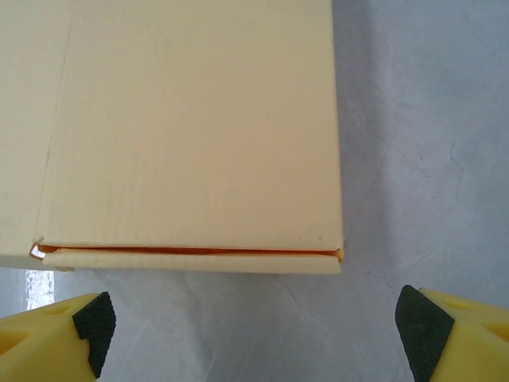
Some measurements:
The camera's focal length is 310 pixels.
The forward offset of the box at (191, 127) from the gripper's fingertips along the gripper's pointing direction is 1.7 inches.
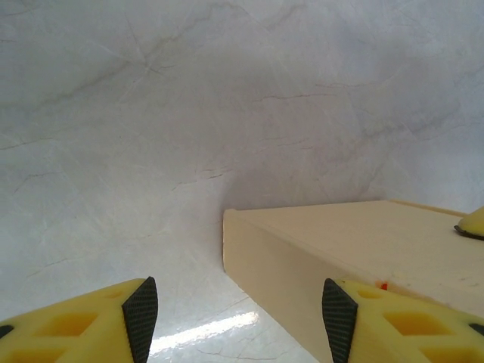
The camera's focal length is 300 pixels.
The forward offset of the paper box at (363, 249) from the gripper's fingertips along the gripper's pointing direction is 1.1 inches.
